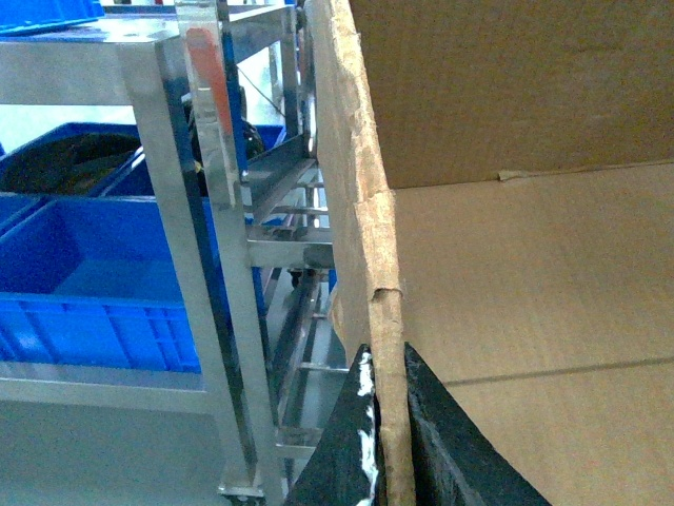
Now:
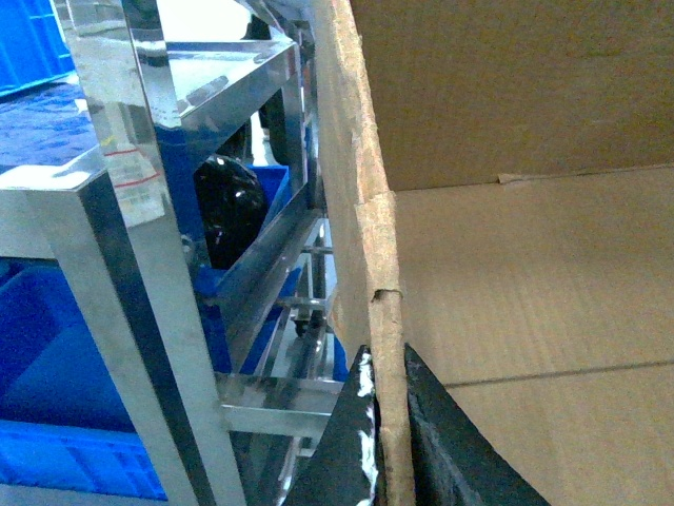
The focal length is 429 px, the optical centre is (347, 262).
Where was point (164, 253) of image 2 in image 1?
[209, 93]
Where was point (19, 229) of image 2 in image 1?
[106, 72]
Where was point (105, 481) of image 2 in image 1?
[139, 356]
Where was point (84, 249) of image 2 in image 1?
[151, 90]
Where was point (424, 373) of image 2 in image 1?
on the gripper
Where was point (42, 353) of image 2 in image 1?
[70, 278]
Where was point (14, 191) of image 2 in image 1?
[105, 40]
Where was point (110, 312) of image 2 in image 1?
[164, 150]
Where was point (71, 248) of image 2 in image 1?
[141, 88]
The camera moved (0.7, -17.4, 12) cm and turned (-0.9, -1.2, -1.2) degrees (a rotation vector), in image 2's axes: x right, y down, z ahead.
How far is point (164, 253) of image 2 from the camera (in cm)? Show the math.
In image 1: (209, 93)
Lens distortion: small
Corrected for the turn = (209, 93) rotated by (0.9, 1.2, 1.2) degrees = (222, 84)
Disparity in y = 84 - 253 = -169 px
Pixels from centre = 84 - 262 = -178 px
Depth = (focal length * move down - pixels from centre * move ahead) / disparity = (429 * (-17.4) - (-178) * 12) / (-169) = (-7464.6 - (-2136)) / (-169) = -5328.6 / (-169) = 31.5 cm
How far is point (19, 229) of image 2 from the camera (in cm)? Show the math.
In image 1: (106, 72)
Lens distortion: small
Corrected for the turn = (106, 72) rotated by (0.9, 1.2, 1.2) degrees = (120, 61)
Disparity in y = 61 - 229 = -168 px
Pixels from centre = 61 - 262 = -201 px
Depth = (focal length * move down - pixels from centre * move ahead) / disparity = (429 * (-17.4) - (-201) * 12) / (-168) = (-7464.6 - (-2412)) / (-168) = -5052.6 / (-168) = 30.1 cm
